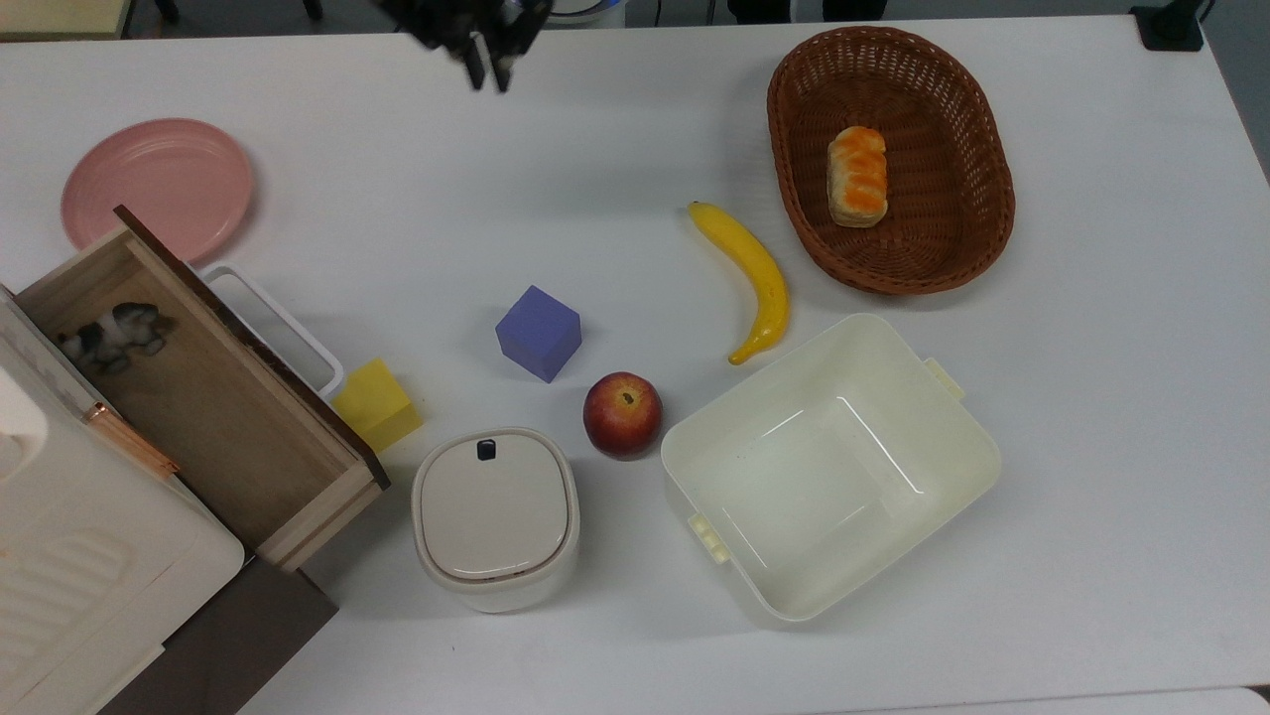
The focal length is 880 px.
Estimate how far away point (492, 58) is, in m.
0.647
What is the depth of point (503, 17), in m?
0.633
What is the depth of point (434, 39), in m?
0.637
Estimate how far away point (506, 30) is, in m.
0.636
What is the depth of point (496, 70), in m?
0.658
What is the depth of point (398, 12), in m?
0.617
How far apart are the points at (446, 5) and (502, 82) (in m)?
0.082
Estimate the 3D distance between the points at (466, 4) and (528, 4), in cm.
4.1
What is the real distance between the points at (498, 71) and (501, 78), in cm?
0.9
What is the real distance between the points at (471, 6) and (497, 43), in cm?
4.2
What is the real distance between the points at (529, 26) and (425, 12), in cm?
8.8
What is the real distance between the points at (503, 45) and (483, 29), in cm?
2.7
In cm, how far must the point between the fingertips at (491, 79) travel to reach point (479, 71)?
1.1
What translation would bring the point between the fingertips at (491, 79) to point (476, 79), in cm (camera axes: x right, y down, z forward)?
-1.0, 0.3, -1.1
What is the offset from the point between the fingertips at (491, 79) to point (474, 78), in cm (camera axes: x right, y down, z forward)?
-1.1, 0.4, -1.4
